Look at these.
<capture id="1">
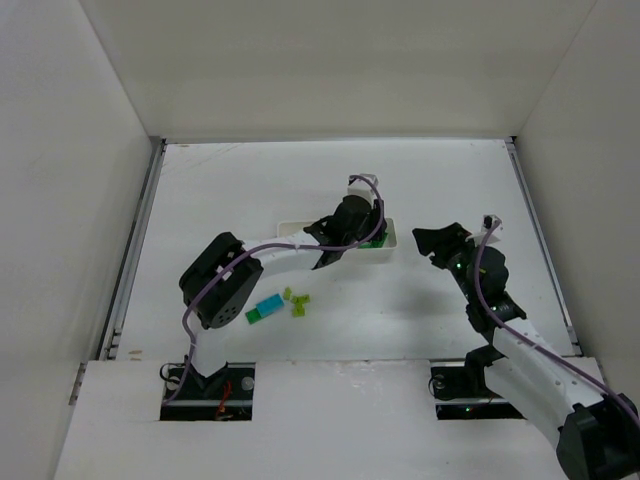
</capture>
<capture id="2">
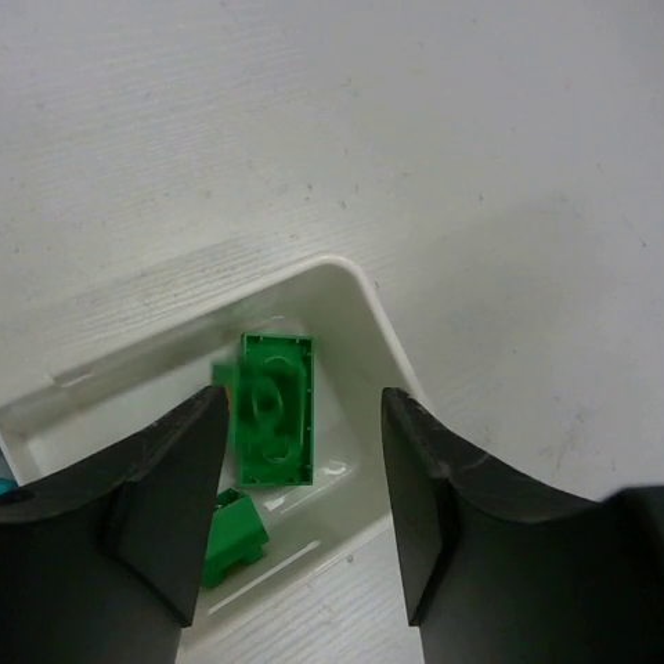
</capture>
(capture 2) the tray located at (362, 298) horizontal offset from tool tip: Right: 0.02 m
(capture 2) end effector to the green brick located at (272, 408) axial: 0.04 m
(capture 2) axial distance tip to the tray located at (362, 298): 0.06 m
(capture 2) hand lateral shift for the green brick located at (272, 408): Left: 0.02 m
